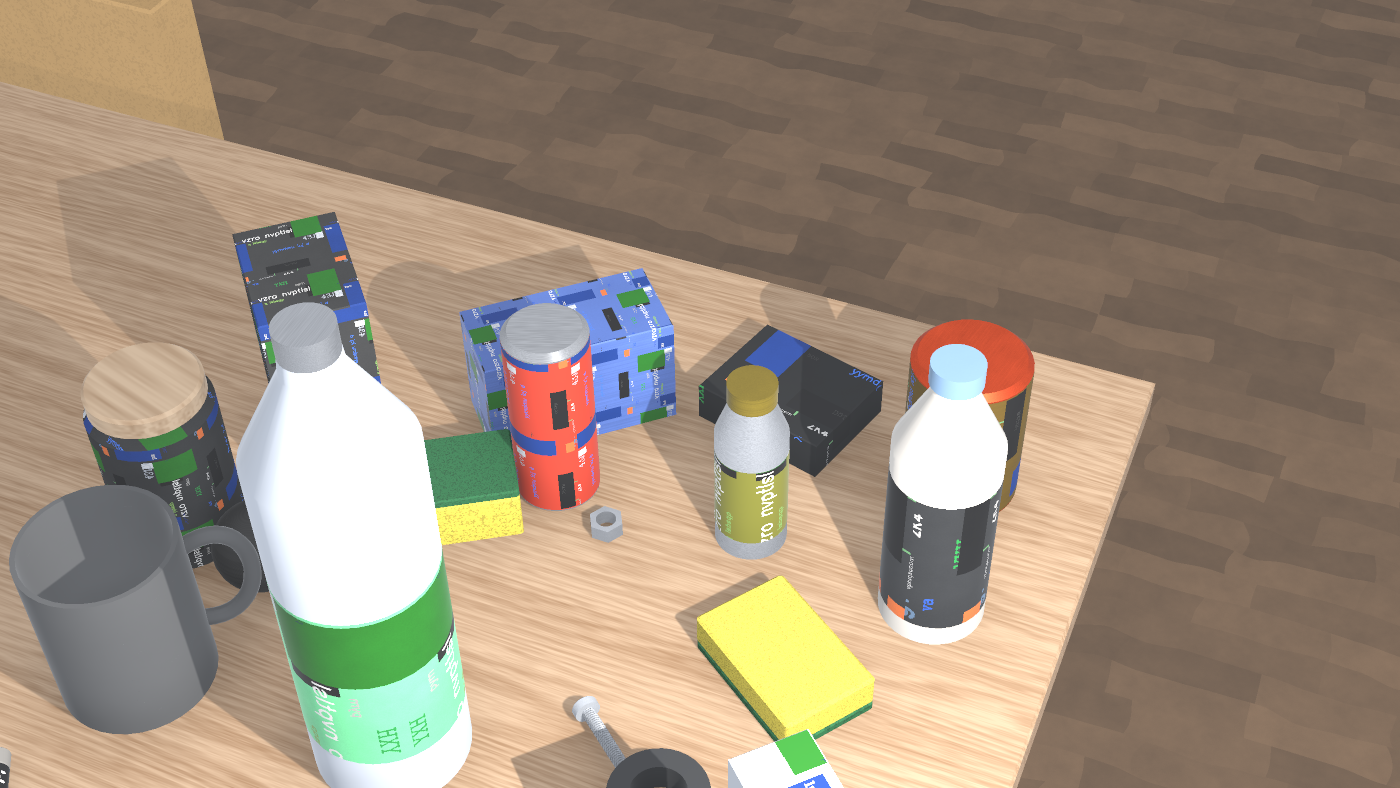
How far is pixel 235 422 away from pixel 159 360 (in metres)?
0.152

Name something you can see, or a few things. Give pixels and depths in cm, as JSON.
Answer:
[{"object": "bolt", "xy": [596, 725], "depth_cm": 100.8}, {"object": "nut", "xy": [606, 517], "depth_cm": 113.1}]

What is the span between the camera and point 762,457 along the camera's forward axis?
1.049m

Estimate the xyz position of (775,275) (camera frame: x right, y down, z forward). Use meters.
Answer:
(0.113, -0.177, 2.704)

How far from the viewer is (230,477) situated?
1.092 m

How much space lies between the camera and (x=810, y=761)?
31.25 inches

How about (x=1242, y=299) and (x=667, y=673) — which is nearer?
(x=667, y=673)

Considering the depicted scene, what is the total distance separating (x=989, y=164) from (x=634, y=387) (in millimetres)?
1835

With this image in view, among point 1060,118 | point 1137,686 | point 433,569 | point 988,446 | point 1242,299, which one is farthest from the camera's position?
point 1060,118

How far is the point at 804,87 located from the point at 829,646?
2144 mm

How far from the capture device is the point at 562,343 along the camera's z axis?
41.55 inches

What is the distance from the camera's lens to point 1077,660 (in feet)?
7.135

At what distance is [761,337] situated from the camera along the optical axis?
3.985ft

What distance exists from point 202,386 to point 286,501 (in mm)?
247

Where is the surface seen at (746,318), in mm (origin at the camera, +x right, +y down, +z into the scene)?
(33, -53, 1273)

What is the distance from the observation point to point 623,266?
1316mm

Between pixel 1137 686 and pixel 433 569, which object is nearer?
pixel 433 569

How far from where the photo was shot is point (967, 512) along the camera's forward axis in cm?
98.4
